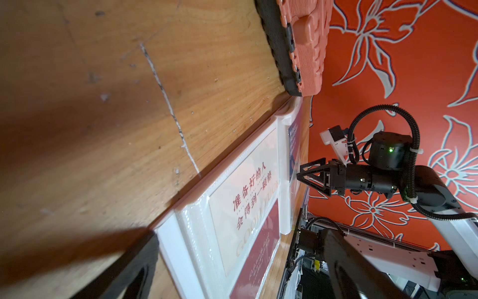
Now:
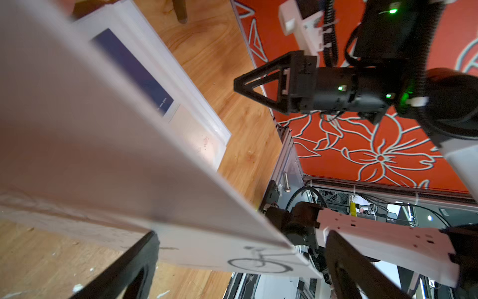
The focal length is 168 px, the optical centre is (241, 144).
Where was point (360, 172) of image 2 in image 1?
[355, 219]
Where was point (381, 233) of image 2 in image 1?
[388, 256]
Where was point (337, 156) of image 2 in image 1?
[341, 202]
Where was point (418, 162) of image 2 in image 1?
[398, 218]
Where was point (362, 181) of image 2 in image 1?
[354, 226]
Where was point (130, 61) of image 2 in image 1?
hidden
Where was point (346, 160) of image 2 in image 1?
[347, 207]
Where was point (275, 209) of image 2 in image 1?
[306, 230]
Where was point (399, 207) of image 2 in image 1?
hidden
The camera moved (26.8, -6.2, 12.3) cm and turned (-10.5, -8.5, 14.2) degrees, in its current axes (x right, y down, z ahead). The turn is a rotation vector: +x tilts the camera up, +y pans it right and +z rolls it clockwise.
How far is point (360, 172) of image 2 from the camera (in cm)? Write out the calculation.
Same point in image 1: (355, 219)
Lens distortion: small, but non-square pixels can throw off triangulation
Depth: about 62.5 cm
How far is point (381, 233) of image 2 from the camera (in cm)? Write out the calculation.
Same point in image 1: (388, 256)
Lens distortion: small, but non-square pixels can throw off triangulation
Depth: about 31.5 cm
